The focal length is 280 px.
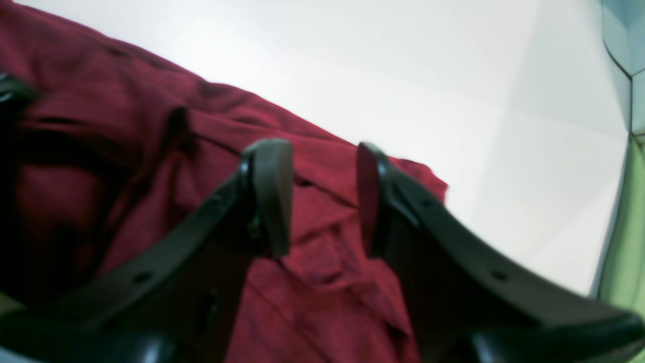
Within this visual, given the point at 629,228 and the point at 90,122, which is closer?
the point at 90,122

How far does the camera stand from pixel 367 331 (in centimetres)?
18.2

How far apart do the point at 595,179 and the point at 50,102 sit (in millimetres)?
468

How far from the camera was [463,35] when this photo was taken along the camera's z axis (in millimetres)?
276

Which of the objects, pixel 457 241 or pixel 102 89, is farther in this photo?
pixel 102 89

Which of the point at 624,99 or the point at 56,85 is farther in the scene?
the point at 624,99

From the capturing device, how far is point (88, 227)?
0.499 feet

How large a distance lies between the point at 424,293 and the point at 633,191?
0.387m

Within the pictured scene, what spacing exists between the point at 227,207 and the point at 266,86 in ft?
0.493

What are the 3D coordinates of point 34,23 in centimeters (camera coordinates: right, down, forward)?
(-18.1, -9.9, 16.9)

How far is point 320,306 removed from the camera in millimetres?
174

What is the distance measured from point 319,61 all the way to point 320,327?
19.5 centimetres

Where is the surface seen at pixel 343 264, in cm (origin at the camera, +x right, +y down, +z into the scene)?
(1.4, 5.4, 18.2)

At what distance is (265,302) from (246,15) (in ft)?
0.693

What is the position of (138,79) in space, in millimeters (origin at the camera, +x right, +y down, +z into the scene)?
(-118, -65, 175)

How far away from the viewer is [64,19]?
17.8 centimetres

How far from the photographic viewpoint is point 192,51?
198mm

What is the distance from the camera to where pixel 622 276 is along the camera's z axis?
0.264 m

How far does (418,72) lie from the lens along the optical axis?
250 mm

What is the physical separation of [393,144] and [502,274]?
178mm

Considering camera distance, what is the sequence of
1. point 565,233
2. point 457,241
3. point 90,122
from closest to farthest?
point 457,241, point 90,122, point 565,233

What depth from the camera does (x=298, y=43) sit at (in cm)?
22.2

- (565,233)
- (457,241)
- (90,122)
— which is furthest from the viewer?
(565,233)
